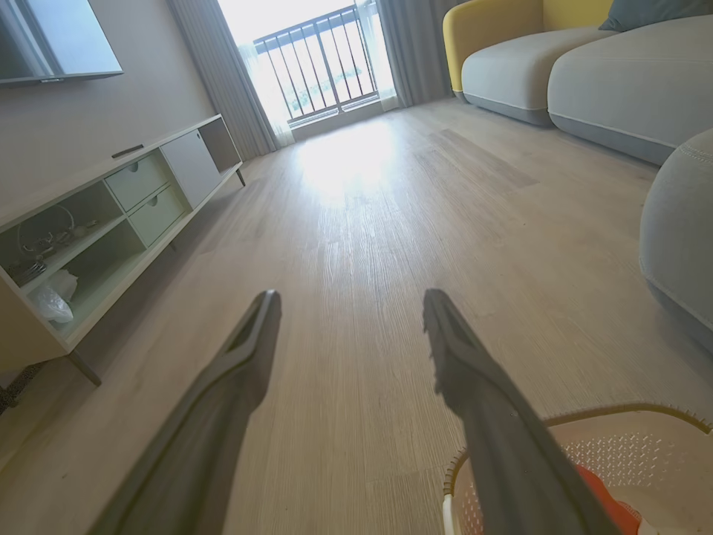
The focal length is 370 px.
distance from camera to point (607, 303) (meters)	0.7
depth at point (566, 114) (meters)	1.4
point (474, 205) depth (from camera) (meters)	1.3
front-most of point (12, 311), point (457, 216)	point (12, 311)
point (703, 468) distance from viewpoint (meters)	0.4
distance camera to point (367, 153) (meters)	2.3
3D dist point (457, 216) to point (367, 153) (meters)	1.3
